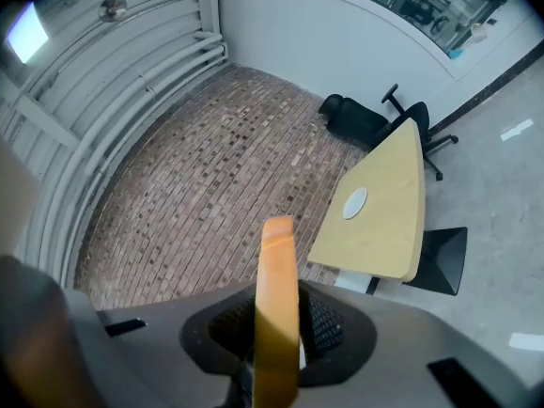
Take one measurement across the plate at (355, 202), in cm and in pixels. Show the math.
Physical size ≈ 16.3 cm
Edge pixels: (344, 219), (365, 187)
Size in the image = √((365 - 344)² + (219 - 187)²) = 38 px
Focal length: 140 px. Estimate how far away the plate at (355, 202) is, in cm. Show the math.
Distance from the camera = focal length · physical size / size in the image = 140 · 16.3 / 38 = 60.1 cm
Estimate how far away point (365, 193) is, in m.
0.52
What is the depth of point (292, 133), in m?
1.20
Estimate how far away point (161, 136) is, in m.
1.01
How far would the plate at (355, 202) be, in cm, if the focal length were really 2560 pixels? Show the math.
Distance from the camera = focal length · physical size / size in the image = 2560 · 16.3 / 38 = 1098.1 cm
